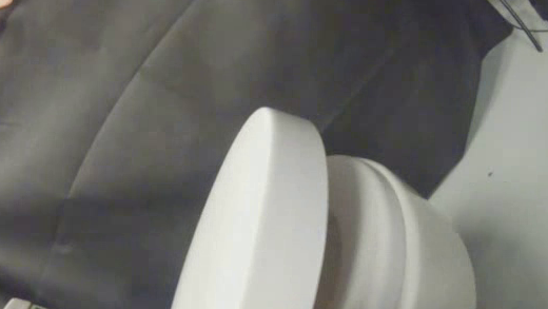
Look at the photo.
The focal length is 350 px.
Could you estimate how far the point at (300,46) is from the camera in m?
0.661 m
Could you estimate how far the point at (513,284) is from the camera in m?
0.435 m
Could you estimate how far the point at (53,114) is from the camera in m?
0.619 m
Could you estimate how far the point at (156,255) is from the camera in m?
0.741 m
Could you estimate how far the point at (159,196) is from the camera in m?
0.705 m
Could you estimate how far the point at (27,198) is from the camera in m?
0.652 m
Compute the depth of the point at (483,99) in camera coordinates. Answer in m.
0.852 m
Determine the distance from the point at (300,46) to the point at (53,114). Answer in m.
0.514 m
